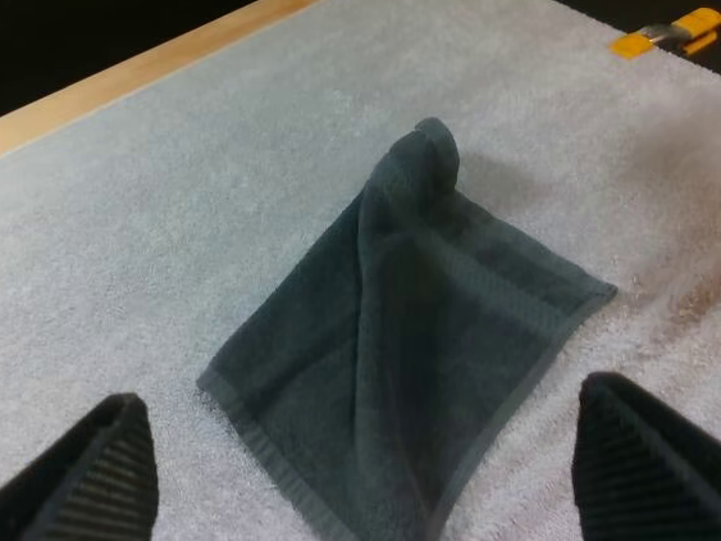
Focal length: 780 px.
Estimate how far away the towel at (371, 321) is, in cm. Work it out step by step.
True span ≈ 17.0 cm
Endpoints: (301, 262), (498, 428)
Span in pixels = √((498 - 301)² + (428 - 262)²) = 258 px
Distance from the camera = focal length · true span / span in pixels = 780 · 17.0 / 258 = 51.4 cm
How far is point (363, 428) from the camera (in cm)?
45.5
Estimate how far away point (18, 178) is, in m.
0.63
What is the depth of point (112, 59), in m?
0.78
